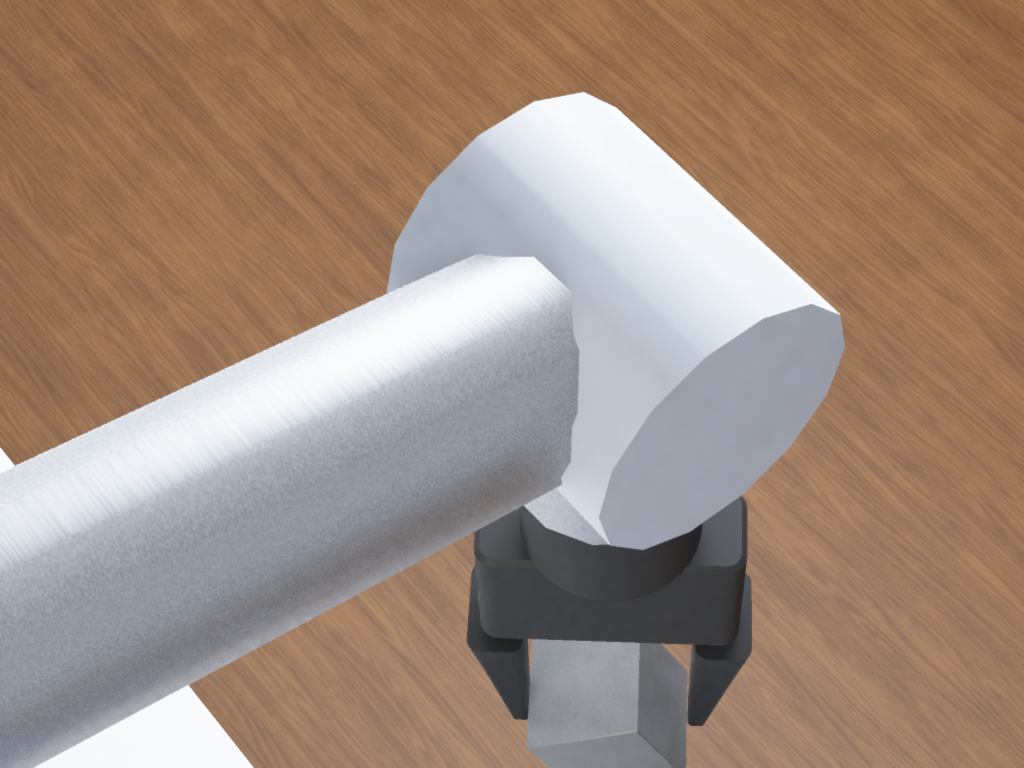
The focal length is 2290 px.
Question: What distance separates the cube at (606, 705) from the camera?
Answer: 0.84 m

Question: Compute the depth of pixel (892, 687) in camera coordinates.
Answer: 2.02 m

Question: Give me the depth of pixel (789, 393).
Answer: 0.64 m

